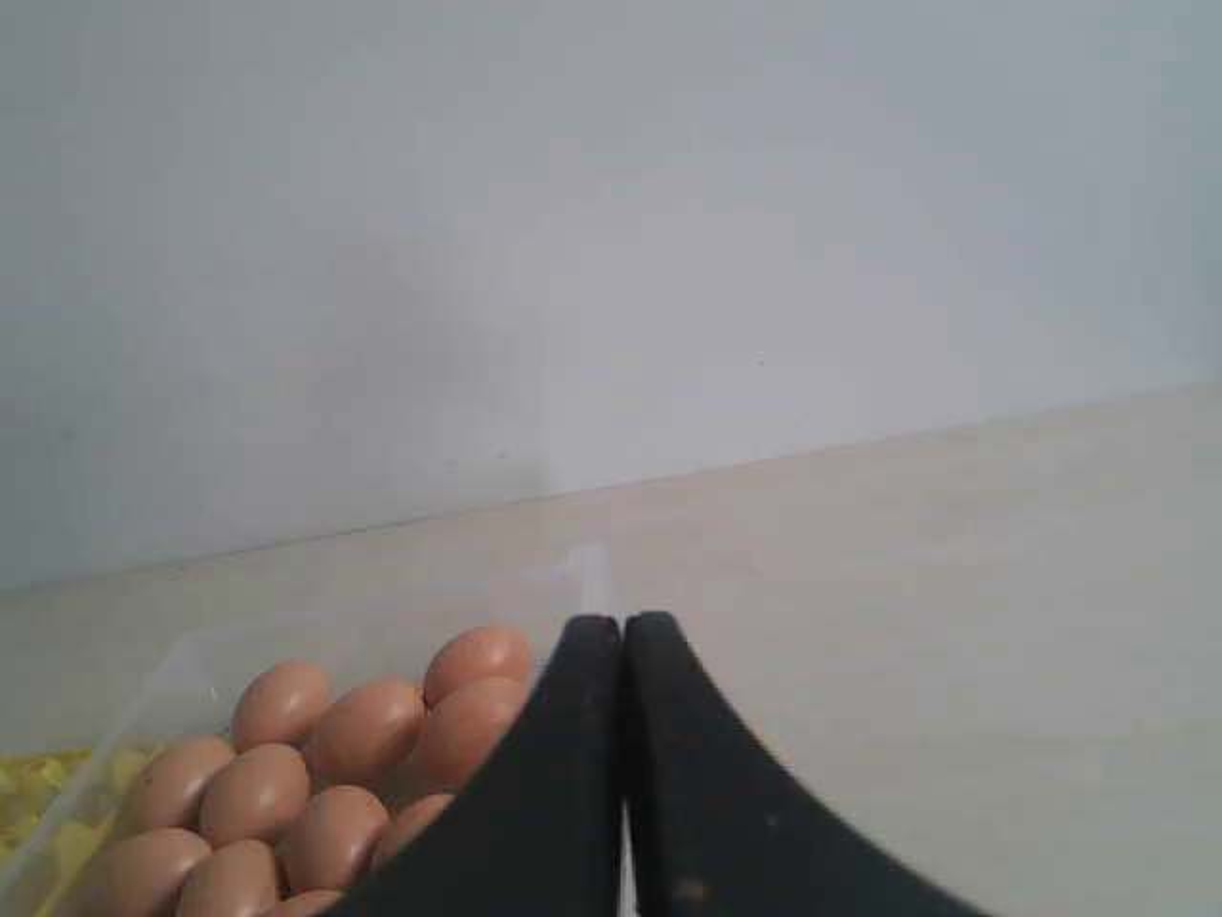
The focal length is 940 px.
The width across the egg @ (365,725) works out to 4.0 centimetres.
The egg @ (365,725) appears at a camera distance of 44.1 centimetres.
